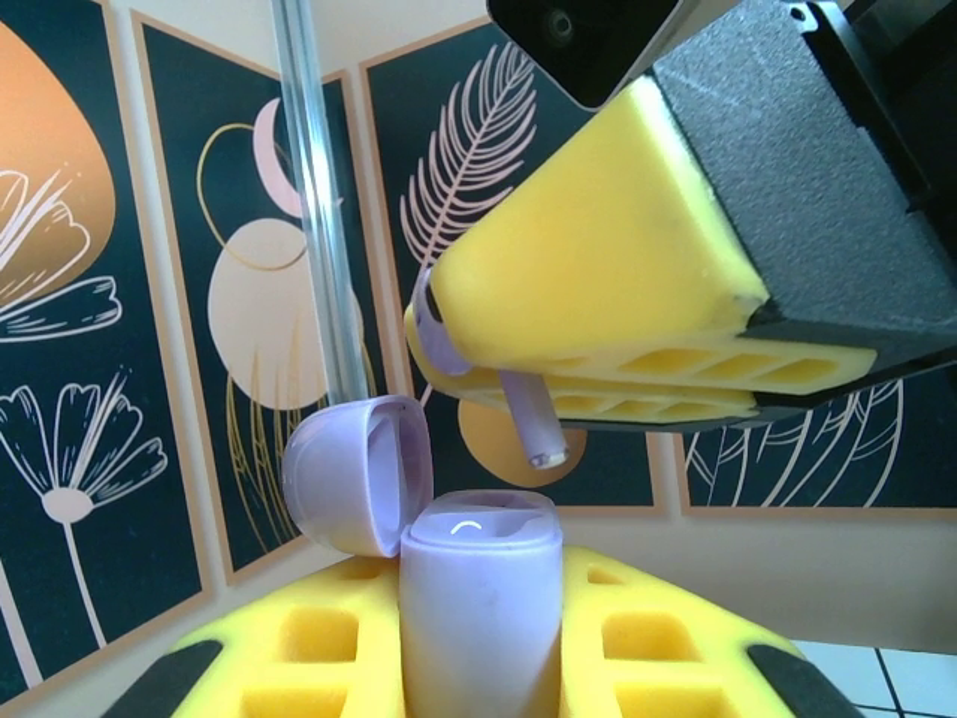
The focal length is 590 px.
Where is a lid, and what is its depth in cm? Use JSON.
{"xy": [356, 464], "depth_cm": 7.0}
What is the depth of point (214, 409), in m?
0.66
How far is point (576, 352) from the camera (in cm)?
7.4
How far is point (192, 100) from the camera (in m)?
0.68
